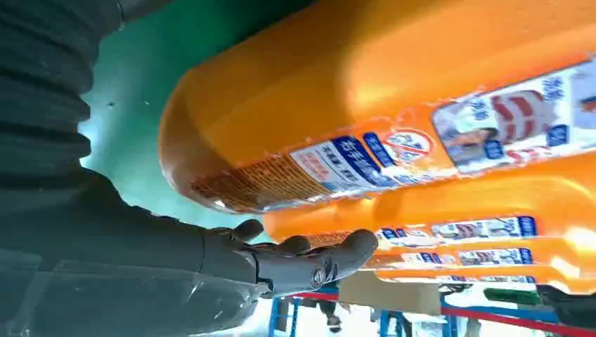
What depth does the camera see pixel (551, 322) at? Give it in mm.

1683 mm

What's the depth to pixel (362, 276)? Give it in mm.

787 mm

Check whether the distance from the camera to pixel (435, 288) is below 500 mm. Yes or no?

no

What distance separates pixel (435, 288) from pixel (551, 322)? Give it in mm.

1535 mm

